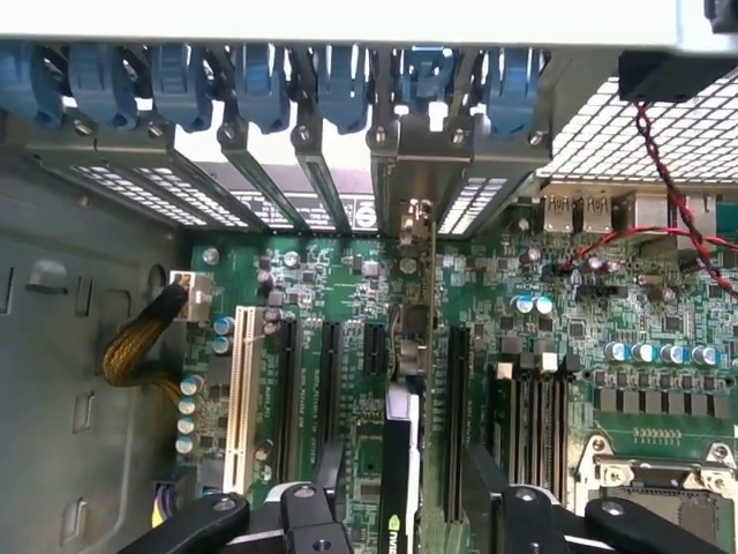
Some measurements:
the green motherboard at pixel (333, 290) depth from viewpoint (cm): 22.7
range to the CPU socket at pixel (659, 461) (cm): 20.8
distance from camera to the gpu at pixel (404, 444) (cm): 14.8
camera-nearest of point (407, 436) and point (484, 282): point (407, 436)
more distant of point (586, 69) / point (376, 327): point (376, 327)
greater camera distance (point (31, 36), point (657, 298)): point (657, 298)
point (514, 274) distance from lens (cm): 22.4
